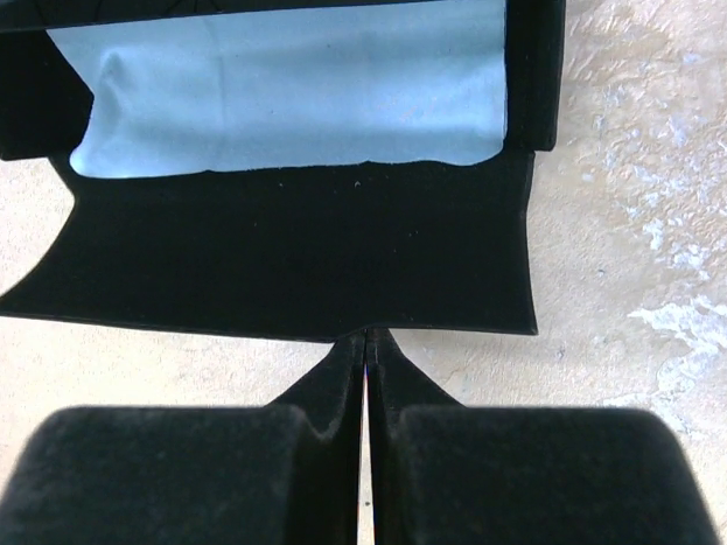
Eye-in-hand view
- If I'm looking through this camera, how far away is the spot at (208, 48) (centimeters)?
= 14.1
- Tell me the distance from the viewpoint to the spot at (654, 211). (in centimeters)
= 14.1
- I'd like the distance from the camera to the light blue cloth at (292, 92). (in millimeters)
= 144
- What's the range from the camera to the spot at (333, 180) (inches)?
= 6.1
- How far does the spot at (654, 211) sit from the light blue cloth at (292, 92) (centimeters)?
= 11.9
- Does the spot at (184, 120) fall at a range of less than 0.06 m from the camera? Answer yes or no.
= No.
